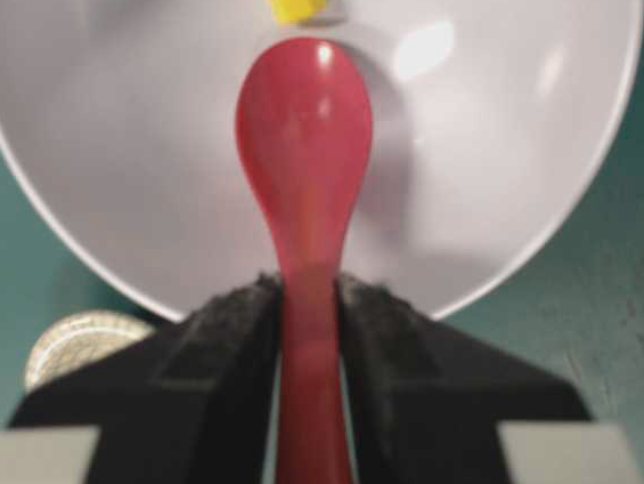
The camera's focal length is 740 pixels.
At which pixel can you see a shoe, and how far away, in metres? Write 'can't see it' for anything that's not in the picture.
can't see it
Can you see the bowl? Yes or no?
yes
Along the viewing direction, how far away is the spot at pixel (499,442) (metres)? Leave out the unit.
0.075
